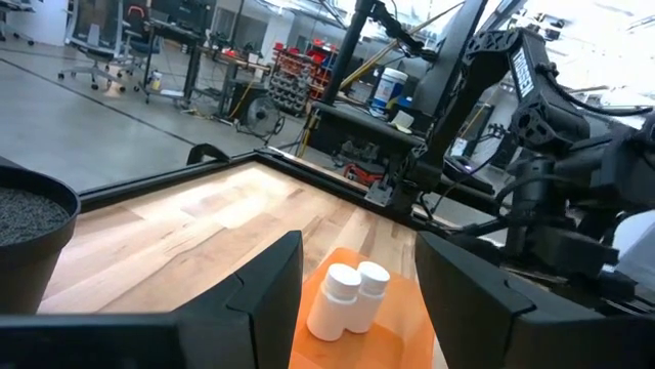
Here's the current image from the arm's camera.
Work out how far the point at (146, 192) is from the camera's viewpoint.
~0.495 metres.
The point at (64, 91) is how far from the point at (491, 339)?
~4.401 metres.
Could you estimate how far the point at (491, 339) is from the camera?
~0.065 metres.
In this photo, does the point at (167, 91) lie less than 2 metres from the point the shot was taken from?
No.
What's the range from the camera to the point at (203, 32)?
~3.797 metres.
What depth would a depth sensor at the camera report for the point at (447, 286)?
~0.082 metres.
